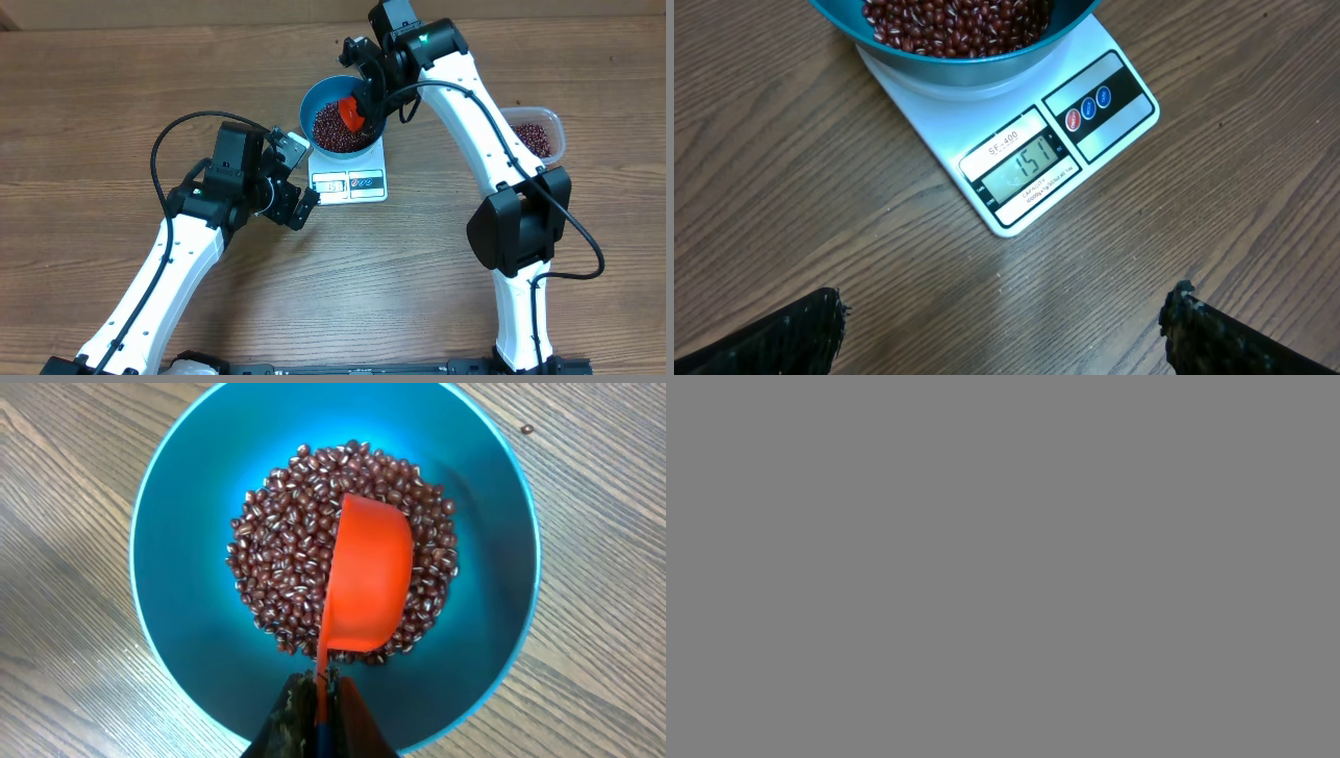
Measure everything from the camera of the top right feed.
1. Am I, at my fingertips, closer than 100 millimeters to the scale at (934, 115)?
Nope.
